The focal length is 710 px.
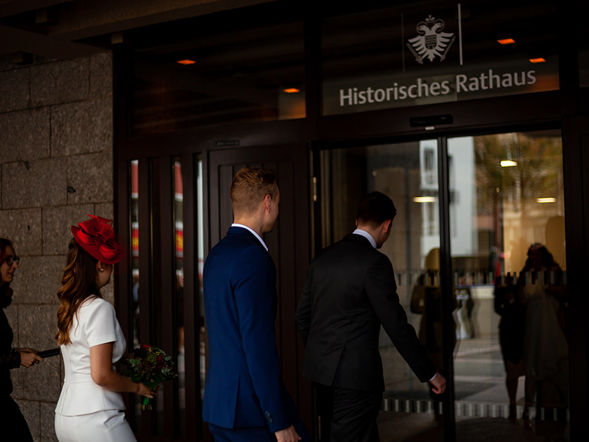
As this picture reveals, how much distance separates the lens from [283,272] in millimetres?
5317

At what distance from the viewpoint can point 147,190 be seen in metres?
5.96

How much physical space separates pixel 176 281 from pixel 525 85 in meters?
3.08

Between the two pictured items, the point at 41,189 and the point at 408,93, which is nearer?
the point at 408,93

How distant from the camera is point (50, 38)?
587 cm

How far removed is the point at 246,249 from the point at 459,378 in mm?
7952

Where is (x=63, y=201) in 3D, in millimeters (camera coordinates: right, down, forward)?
(-2086, -173, 6401)

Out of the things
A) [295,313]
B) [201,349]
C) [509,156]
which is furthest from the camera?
[509,156]

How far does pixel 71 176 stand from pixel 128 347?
1671mm

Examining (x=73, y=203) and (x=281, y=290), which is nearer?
(x=281, y=290)

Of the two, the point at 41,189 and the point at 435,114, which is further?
the point at 41,189

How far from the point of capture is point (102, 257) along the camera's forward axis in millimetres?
3161

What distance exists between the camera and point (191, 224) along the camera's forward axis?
570 centimetres

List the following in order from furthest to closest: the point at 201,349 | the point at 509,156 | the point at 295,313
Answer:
the point at 509,156 > the point at 201,349 > the point at 295,313

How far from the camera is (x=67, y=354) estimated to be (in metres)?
3.10

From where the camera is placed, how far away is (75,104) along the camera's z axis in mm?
6409

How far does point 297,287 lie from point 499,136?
23.1 feet

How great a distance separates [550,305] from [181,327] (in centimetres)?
459

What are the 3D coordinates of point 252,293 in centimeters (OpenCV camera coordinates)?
(-16, 28, 274)

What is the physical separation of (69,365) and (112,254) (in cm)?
52

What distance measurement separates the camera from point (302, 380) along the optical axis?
527 centimetres

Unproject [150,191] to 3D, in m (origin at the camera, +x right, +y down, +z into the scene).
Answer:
(-1.22, -0.25, 5.97)

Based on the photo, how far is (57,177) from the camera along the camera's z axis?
21.2 feet
